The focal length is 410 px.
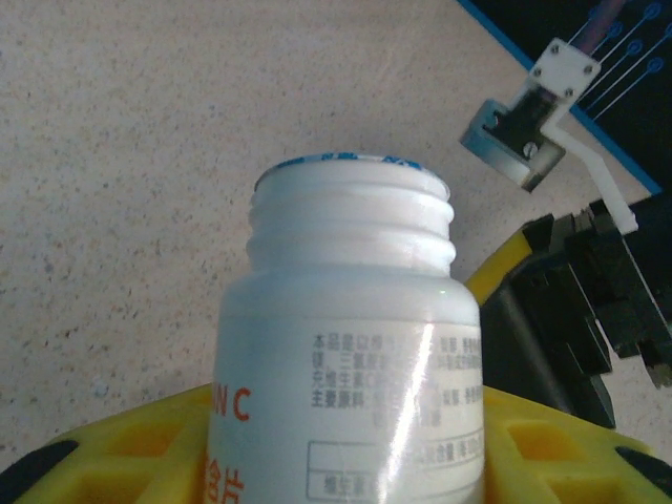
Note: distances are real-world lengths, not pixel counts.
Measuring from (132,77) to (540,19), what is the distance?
612mm

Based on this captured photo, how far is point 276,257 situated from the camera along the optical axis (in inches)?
2.53

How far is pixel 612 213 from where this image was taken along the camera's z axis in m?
0.164

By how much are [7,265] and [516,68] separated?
25.23 inches

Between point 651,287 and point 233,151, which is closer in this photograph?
point 651,287

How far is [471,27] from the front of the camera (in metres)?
0.615

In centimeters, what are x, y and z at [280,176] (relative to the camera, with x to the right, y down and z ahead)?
(-0.9, -1.2, 6.6)

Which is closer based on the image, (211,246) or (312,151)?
(211,246)

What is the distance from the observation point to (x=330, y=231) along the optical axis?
62mm

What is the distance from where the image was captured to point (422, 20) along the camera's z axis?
562mm

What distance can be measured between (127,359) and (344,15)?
0.453 meters

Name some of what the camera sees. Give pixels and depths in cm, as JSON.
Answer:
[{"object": "uncapped white pill bottle", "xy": [352, 347], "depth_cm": 5.5}]

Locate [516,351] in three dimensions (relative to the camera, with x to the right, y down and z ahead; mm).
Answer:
(64, 35, 144)

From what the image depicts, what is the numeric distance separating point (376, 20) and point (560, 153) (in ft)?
1.400

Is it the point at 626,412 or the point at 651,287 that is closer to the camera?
the point at 651,287

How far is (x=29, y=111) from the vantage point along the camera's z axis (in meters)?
0.260

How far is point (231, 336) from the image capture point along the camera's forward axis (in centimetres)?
6.2

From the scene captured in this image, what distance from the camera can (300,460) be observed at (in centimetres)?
5.3
